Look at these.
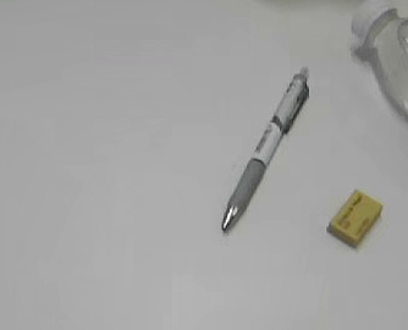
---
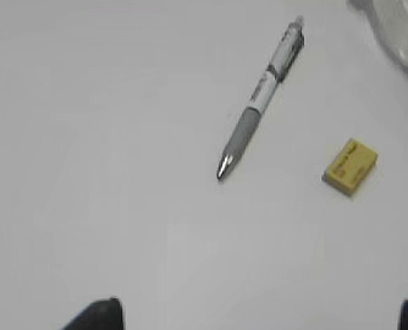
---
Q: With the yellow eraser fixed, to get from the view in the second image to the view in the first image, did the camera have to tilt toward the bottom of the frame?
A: no
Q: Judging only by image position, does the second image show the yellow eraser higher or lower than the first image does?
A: higher
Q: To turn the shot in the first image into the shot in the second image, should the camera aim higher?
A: no
